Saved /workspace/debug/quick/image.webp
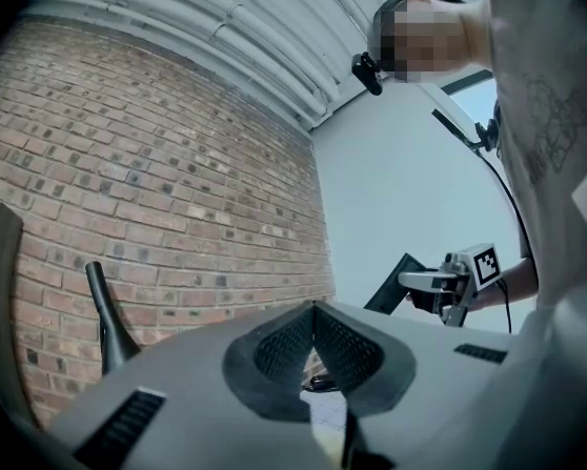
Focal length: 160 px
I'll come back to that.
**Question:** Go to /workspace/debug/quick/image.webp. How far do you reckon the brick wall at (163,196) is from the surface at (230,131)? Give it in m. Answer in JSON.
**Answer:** {"result_m": 0.524}

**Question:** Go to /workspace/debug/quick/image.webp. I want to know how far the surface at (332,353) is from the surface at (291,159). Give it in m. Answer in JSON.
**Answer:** {"result_m": 1.179}

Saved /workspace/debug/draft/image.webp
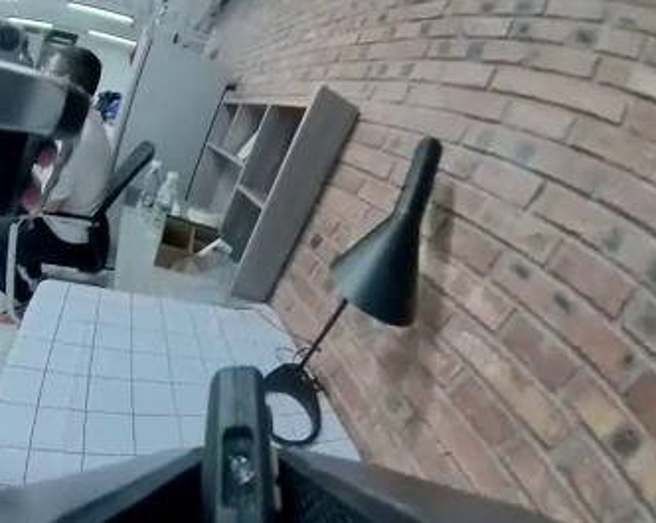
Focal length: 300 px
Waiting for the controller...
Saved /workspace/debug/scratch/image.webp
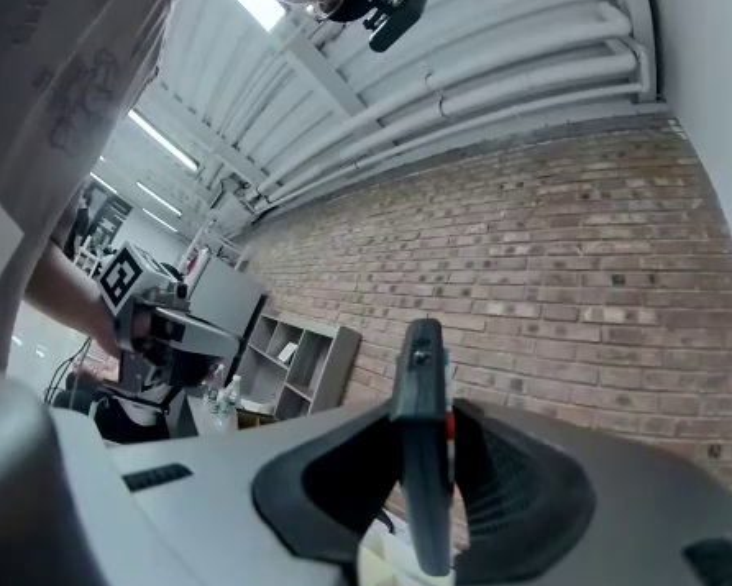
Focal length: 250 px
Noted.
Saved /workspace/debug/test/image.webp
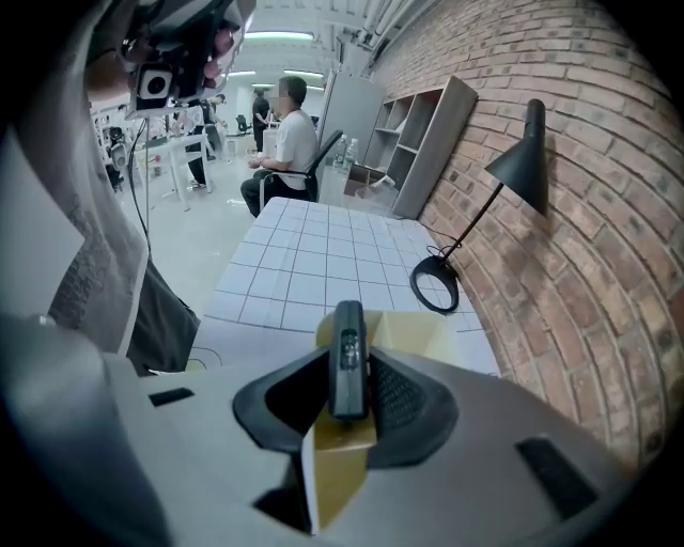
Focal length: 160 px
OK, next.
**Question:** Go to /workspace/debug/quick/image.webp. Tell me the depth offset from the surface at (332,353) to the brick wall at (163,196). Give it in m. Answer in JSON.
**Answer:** {"result_m": 0.388}

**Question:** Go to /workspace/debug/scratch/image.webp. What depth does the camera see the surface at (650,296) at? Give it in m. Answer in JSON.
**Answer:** {"result_m": 0.409}

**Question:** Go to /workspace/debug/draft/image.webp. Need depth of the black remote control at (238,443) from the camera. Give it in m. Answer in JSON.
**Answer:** {"result_m": 0.074}

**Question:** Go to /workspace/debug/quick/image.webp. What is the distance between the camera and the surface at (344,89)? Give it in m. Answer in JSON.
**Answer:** {"result_m": 1.083}

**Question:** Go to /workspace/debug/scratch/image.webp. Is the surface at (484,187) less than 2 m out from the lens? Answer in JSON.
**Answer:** {"result": true}

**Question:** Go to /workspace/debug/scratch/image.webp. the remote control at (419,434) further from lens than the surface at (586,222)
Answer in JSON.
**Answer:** {"result": false}

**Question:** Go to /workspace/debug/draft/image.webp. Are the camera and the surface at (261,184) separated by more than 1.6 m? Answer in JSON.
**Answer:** {"result": false}

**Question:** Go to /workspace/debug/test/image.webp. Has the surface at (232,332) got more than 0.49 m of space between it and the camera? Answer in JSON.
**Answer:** {"result": false}

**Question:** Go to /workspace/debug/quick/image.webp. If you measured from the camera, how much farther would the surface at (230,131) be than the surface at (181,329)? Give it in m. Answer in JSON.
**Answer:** {"result_m": 0.343}

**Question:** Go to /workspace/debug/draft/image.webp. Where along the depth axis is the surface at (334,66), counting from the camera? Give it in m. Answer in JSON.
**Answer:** {"result_m": 0.934}

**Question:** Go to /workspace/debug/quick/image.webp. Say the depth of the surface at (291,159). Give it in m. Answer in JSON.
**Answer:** {"result_m": 1.084}

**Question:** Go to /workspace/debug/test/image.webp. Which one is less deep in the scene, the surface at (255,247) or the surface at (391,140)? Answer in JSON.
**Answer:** {"result": "surface at (255,247)"}

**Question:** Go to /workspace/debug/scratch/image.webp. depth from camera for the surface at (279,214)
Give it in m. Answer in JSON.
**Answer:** {"result_m": 3.357}

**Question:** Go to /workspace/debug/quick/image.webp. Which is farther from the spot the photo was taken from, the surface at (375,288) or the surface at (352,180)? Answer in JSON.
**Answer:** {"result": "surface at (352,180)"}

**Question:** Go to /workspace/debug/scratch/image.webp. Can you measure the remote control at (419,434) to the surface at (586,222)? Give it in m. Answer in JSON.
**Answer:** {"result_m": 0.975}

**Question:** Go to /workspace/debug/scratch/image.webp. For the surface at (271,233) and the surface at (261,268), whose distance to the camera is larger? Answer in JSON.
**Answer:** {"result": "surface at (271,233)"}

